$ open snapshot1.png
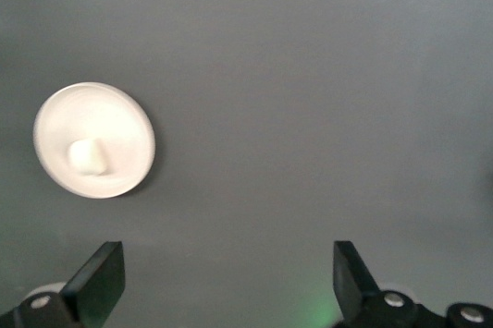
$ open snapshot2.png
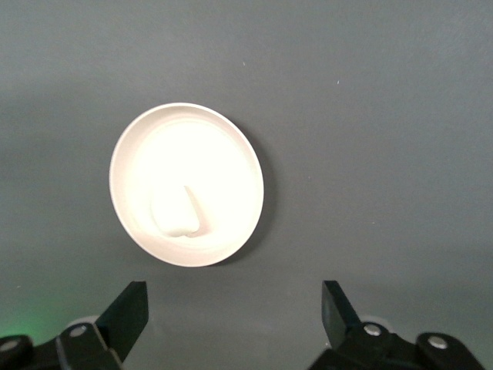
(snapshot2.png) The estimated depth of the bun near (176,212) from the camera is 35 cm.
